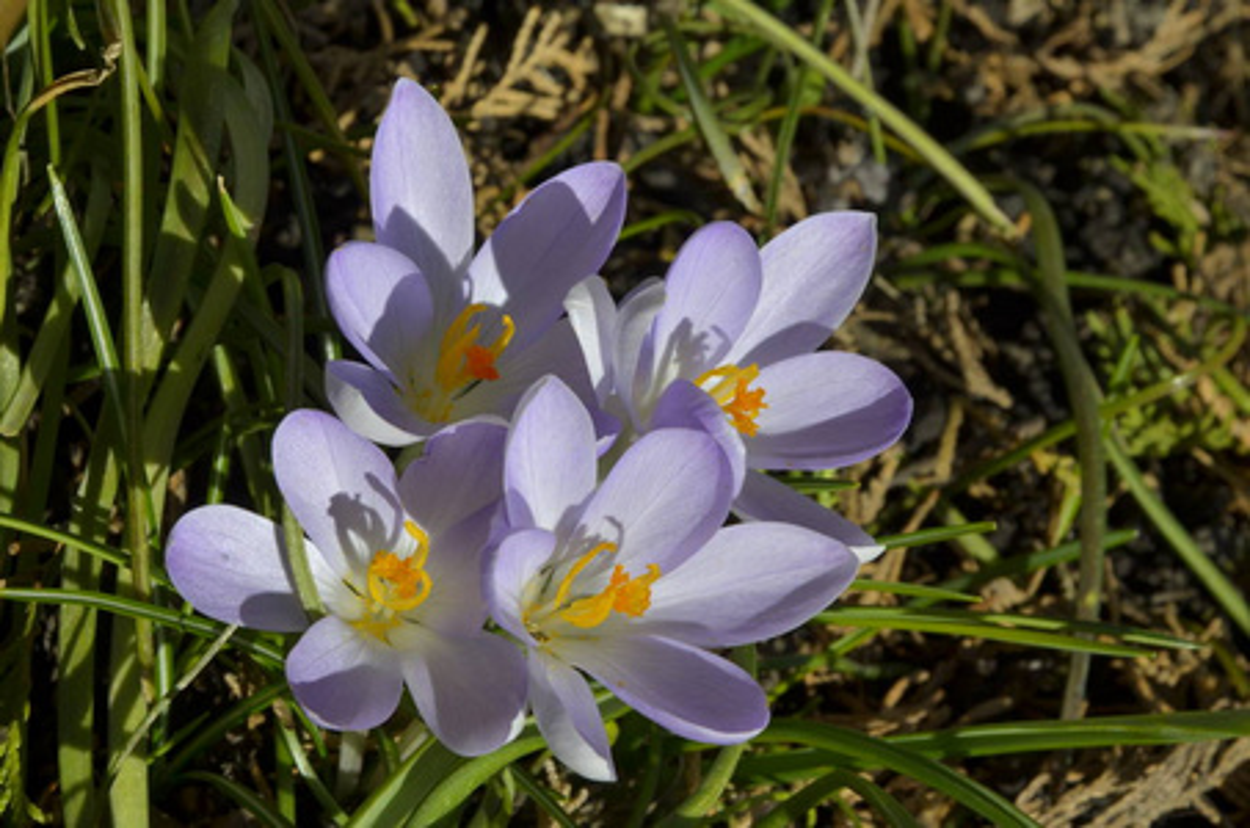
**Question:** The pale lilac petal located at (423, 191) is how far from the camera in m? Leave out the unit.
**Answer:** 0.263

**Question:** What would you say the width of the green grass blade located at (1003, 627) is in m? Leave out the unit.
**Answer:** 0.004

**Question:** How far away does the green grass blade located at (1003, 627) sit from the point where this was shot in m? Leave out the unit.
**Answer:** 0.294

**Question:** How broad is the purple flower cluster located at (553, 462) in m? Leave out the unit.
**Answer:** 0.087

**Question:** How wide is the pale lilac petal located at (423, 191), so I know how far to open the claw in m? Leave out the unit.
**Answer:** 0.013

